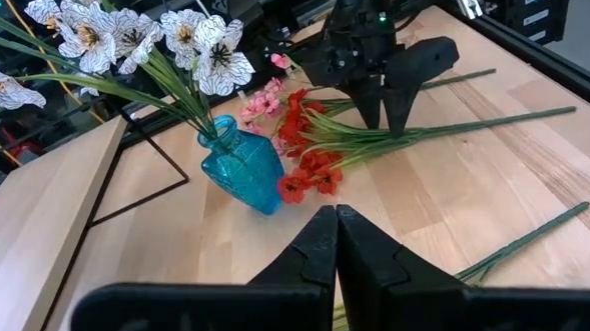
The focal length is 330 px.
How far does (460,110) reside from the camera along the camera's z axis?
40.2cm

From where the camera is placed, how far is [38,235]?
0.312 m

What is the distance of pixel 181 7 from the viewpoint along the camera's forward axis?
34.92 inches

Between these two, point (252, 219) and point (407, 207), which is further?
point (252, 219)

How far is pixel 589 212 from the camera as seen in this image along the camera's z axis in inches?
10.36

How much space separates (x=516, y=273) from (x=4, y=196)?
1.917 ft

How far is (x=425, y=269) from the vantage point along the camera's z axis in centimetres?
6.5

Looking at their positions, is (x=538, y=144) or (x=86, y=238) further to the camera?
(x=86, y=238)

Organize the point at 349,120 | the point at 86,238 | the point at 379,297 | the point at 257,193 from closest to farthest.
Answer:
the point at 379,297, the point at 257,193, the point at 349,120, the point at 86,238

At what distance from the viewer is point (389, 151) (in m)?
0.402

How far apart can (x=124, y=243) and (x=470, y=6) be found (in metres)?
0.672

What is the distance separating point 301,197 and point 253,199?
56mm

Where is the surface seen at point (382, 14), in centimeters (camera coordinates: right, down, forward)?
(8.9, -15.4, 32.9)

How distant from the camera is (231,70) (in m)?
0.267

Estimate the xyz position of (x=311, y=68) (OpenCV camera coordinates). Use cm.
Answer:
(1.7, -10.2, 34.1)

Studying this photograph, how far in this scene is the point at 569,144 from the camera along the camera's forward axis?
0.312m

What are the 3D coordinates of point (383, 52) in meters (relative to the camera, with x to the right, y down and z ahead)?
(0.093, -0.119, 0.341)

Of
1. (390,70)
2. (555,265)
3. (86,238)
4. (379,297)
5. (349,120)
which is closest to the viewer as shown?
(379,297)

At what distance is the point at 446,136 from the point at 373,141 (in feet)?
0.281

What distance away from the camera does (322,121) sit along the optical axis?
430 millimetres

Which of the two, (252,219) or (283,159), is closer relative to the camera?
(252,219)

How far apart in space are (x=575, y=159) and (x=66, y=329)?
0.615m

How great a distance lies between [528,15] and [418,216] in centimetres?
56.9
